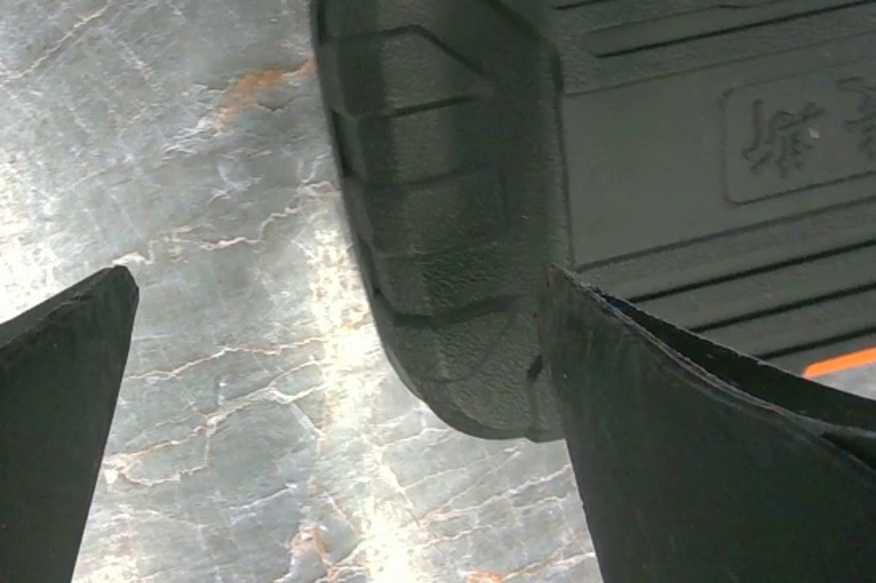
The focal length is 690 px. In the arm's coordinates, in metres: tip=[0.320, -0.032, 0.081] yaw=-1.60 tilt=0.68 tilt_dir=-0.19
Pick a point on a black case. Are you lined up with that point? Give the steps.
Black case: at (670, 42)
Where the gripper would land if lowered vertically: (306, 207)
Error right in the image ≈ 0.076 m
Error up in the image ≈ 0.050 m
Image right, in the arm's axes = (cos(yaw), sin(yaw)) = (cos(-1.60), sin(-1.60)) = (-0.029, -1.000)
Image up, in the arm's axes = (-sin(yaw), cos(yaw)) = (1.000, -0.029)
Move = error right × image right + error up × image up = 0.076 × (-0.029, -1.000) + 0.050 × (1.000, -0.029) = (0.048, -0.077) m
Target = tip + move = (0.320, -0.032) + (0.048, -0.077) = (0.368, -0.109) m
Distance to move = √(0.048² + (-0.077)²) = 0.091 m
Lined up (within 0.02 m)? 0.091 ≥ 0.02, so no
